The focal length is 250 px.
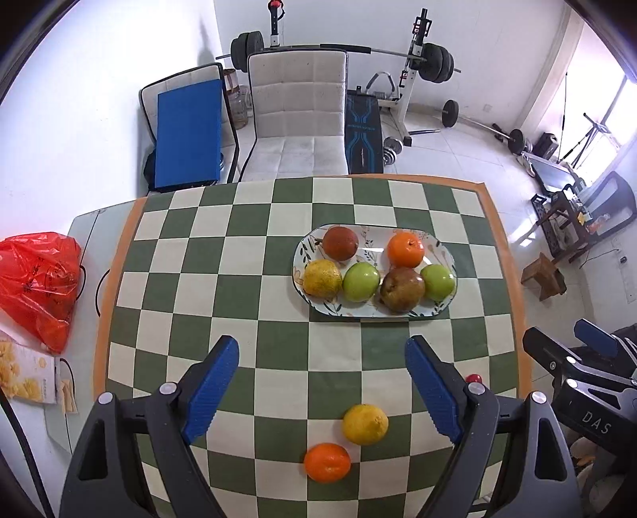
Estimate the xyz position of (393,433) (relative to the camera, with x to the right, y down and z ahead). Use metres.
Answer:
(0.112, 0.248, 0.300)

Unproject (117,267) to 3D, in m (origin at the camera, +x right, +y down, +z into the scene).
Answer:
(-0.443, -0.008, 0.397)

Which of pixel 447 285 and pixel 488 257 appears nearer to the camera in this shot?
pixel 447 285

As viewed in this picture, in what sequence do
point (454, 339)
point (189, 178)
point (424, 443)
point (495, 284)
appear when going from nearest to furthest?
point (424, 443) → point (454, 339) → point (495, 284) → point (189, 178)

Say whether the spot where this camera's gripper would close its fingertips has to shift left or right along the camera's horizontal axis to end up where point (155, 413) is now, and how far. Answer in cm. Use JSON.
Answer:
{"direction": "left", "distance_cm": 5.5}

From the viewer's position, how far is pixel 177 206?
1.499 ft

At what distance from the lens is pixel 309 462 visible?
252 mm

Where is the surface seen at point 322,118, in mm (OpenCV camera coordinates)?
(7, -658, 908)

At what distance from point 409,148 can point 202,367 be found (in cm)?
195.0

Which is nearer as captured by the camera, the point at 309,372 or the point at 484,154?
the point at 309,372

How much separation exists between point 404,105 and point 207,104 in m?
1.566

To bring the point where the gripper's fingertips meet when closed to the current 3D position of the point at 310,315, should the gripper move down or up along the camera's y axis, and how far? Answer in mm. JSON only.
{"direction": "down", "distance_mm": 34}

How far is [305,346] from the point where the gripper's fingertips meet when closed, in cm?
23.9

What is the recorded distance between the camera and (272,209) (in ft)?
1.481

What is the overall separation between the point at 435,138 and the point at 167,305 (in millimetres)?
2188

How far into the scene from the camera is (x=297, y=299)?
384mm

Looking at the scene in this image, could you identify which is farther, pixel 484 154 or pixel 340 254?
pixel 484 154

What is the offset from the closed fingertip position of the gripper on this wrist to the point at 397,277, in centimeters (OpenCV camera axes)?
(10.9, -2.5, 20.5)

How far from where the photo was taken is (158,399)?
64 mm

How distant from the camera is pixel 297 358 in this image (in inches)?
13.67

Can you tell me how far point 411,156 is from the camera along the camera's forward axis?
61.65 inches

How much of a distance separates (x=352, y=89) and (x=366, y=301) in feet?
6.765

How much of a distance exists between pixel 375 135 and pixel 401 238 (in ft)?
4.387

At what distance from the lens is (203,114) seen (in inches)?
28.48

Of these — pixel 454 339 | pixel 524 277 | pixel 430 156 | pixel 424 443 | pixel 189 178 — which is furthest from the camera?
pixel 430 156

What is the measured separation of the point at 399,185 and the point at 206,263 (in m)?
0.418

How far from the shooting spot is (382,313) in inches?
13.88
